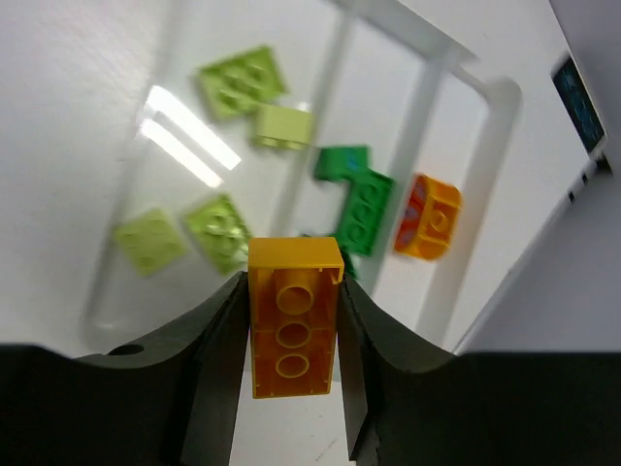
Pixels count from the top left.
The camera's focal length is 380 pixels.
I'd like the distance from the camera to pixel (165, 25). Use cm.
22.7

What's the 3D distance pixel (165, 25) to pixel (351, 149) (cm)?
13.7

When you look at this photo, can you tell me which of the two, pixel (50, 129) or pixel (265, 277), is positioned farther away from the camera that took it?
pixel (50, 129)

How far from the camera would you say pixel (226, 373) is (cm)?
10.0

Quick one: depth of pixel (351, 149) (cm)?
25.5

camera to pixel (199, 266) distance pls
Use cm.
25.9

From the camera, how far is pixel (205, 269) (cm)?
26.1

